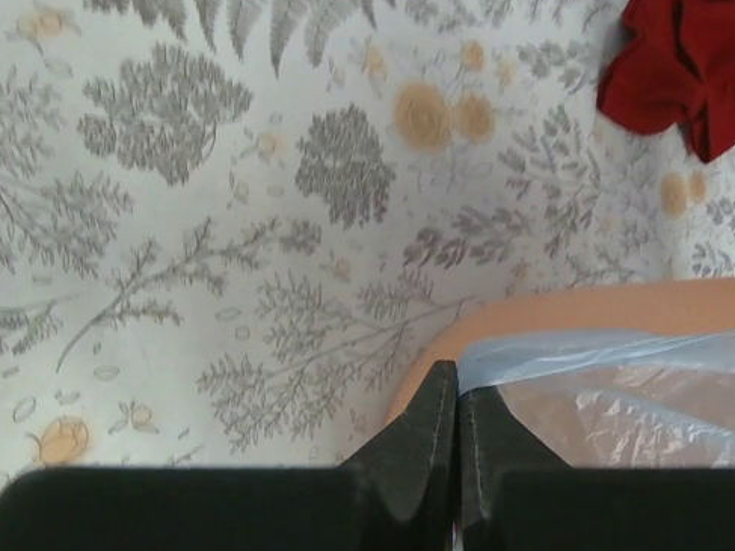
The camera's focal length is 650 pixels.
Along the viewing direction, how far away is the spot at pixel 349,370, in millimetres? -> 346 millimetres.
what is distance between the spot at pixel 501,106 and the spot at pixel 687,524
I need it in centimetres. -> 39.8 centimetres.
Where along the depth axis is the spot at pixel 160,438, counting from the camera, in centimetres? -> 29.7 centimetres.
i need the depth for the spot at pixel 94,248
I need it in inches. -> 11.2 inches.
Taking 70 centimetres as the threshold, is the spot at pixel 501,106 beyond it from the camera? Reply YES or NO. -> NO.
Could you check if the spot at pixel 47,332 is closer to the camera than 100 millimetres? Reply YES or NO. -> NO.
